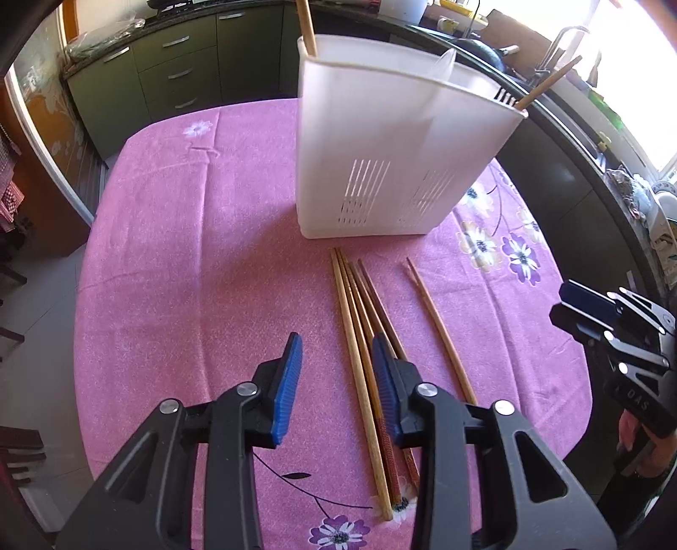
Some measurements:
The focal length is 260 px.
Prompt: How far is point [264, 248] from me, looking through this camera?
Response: 21.7 cm

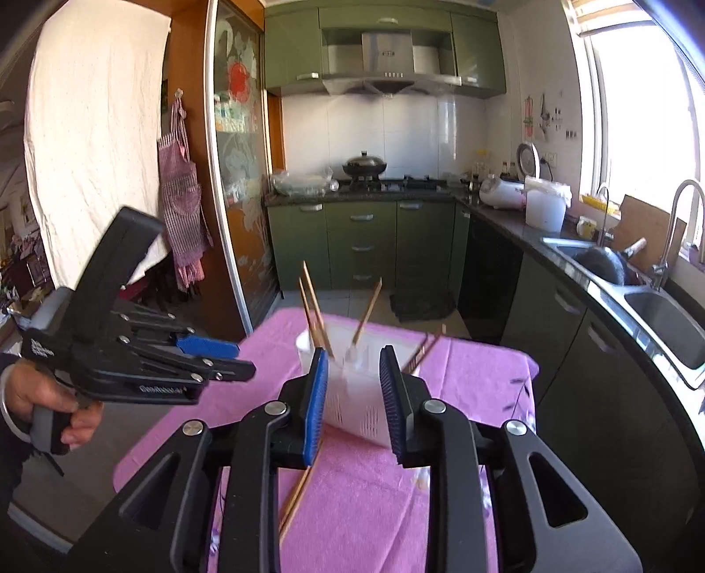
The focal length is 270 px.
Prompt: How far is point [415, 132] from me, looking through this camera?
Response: 190.1 cm

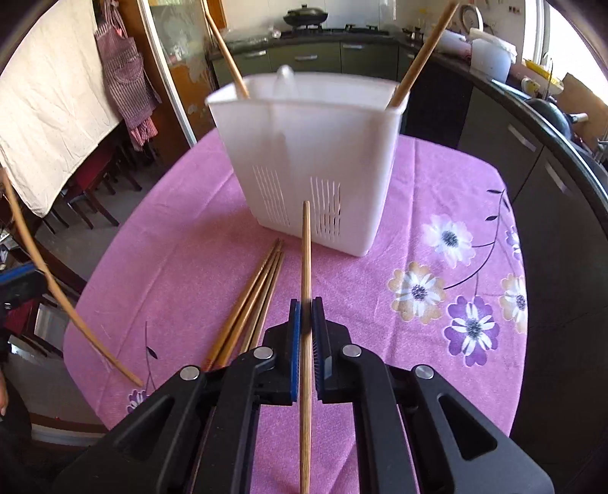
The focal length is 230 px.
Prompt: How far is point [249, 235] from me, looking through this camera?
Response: 26.6 cm

